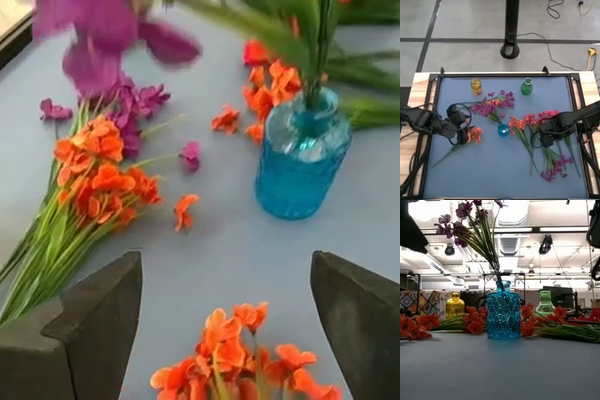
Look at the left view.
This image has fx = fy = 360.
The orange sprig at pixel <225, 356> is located 15.3 cm from the end effector's fingertips.
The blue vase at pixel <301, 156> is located 16.4 cm from the end effector's fingertips.
